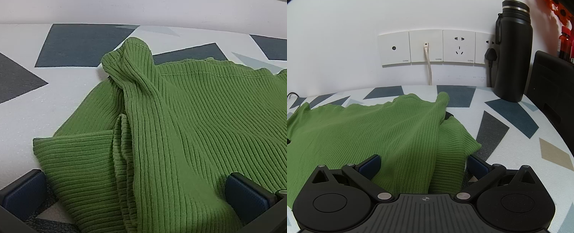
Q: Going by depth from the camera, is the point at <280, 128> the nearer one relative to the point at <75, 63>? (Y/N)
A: Y.
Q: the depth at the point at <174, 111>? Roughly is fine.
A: 18 cm.
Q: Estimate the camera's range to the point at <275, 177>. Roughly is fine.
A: 15 cm.
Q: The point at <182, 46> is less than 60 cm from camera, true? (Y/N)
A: Y.
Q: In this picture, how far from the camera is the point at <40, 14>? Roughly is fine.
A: 34 cm.
